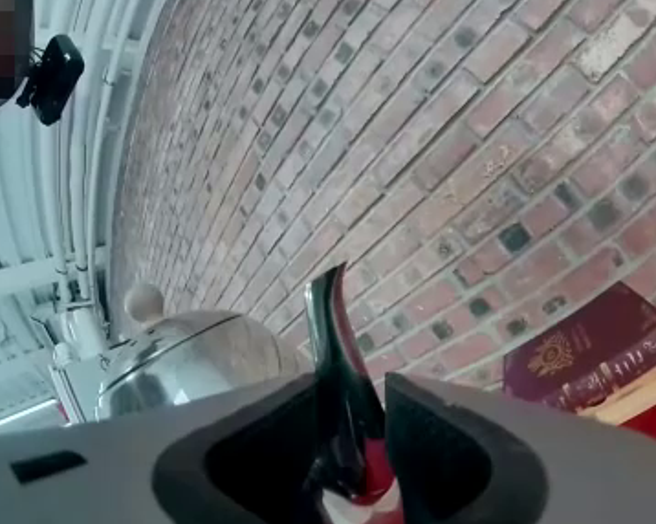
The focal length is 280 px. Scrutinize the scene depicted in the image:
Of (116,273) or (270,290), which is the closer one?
(270,290)

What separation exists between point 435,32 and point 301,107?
30.9 cm

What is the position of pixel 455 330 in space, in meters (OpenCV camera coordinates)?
(0.230, 0.128, 0.464)

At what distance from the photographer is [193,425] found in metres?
0.069

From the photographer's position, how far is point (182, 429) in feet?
0.219

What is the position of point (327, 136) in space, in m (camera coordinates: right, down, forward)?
(-0.004, -0.255, 0.525)

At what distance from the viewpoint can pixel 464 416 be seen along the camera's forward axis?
71mm

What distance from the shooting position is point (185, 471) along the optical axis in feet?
0.165

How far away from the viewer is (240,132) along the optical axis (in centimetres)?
67.7

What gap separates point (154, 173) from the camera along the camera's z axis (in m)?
1.071

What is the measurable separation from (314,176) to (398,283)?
28.3cm

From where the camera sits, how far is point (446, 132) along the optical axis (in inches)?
15.31

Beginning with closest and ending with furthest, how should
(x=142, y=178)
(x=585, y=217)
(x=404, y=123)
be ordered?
(x=585, y=217)
(x=404, y=123)
(x=142, y=178)

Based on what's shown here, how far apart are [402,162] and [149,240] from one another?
132.4cm

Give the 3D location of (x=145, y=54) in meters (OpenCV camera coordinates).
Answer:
(-0.897, -0.974, 0.991)

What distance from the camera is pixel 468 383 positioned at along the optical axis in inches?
18.50

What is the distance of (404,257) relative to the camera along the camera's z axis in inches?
19.33

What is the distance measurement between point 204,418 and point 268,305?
71.4cm

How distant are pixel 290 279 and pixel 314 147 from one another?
1.062 ft

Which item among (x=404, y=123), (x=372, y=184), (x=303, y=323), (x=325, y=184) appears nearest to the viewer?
(x=404, y=123)

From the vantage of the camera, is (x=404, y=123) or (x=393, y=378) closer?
(x=393, y=378)

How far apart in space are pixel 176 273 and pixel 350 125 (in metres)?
0.999

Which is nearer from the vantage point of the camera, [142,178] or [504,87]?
[504,87]
